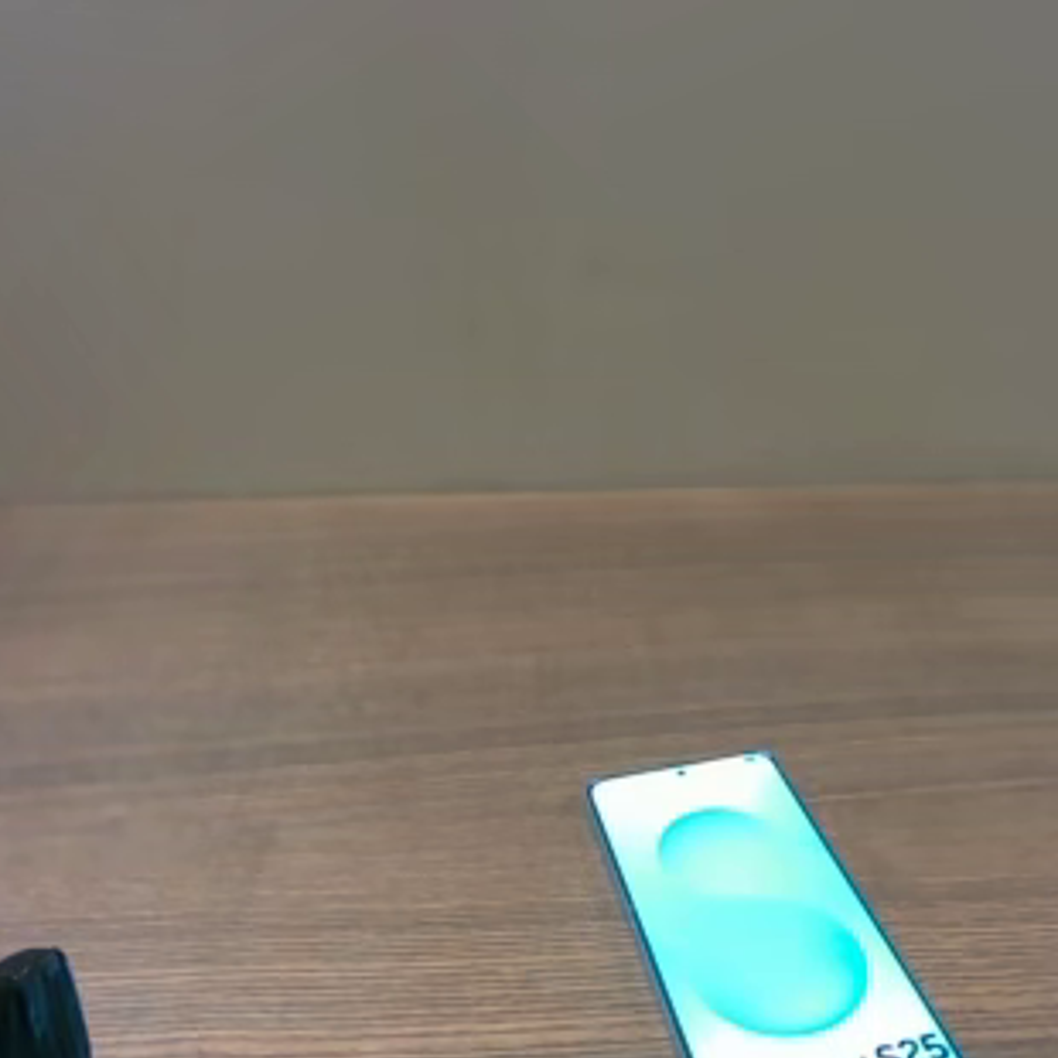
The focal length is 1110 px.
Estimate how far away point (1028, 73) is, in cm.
53.7
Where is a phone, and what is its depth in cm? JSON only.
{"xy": [820, 1056], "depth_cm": 28.5}
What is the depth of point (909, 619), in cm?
49.8
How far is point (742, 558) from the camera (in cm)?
55.0
